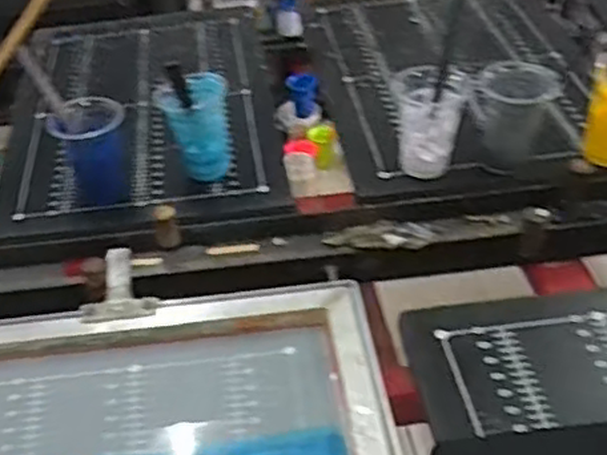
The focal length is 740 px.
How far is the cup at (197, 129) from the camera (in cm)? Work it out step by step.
Edge pixels: (193, 73), (201, 183)
Physical size ≈ 14.3 cm
Apparent size = √((201 − 193)² + (183 − 73)²) = 110 px
Depth = focal length × physical size / apparent size = 740 × 14.3 / 110 = 96.2 cm
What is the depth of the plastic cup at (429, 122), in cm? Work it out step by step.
Edge pixels: (429, 65), (429, 179)
Physical size ≈ 14.4 cm
Apparent size = 179 − 65 = 114 px
Depth = focal length × physical size / apparent size = 740 × 14.4 / 114 = 93.5 cm
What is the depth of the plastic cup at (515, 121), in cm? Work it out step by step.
Edge pixels: (511, 59), (511, 169)
Physical size ≈ 13.4 cm
Apparent size = 169 − 59 = 110 px
Depth = focal length × physical size / apparent size = 740 × 13.4 / 110 = 90.1 cm
